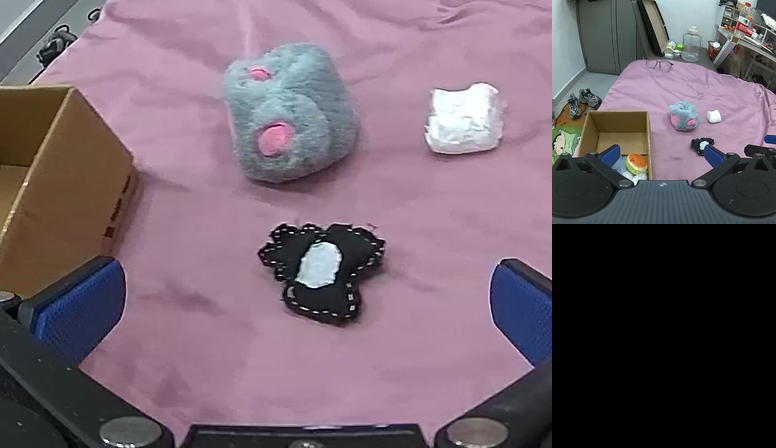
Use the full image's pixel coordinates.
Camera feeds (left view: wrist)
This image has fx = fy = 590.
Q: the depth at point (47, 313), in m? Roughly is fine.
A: 0.10 m
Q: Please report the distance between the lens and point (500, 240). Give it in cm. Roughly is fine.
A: 30 cm
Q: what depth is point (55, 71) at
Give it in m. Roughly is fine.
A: 0.52 m
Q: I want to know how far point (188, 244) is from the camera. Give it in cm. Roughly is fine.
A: 37 cm
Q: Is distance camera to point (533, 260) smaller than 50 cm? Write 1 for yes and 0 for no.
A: 1
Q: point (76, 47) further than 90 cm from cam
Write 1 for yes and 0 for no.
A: 0
